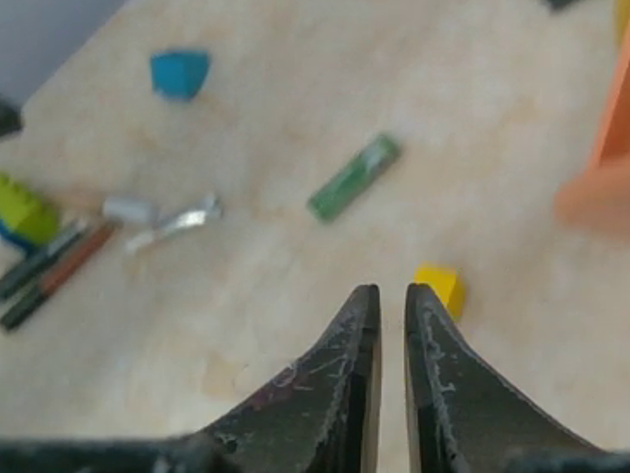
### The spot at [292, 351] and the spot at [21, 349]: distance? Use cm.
Somewhere around 20.4 cm.

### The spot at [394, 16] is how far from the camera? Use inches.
Its depth is about 21.3 in.

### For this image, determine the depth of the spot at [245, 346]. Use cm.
Close to 47.7 cm.

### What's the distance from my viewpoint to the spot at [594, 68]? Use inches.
The camera is 18.0 in from the spot at [594, 68].

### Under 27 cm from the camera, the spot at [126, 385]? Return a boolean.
False

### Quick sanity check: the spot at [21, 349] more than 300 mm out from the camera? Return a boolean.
True

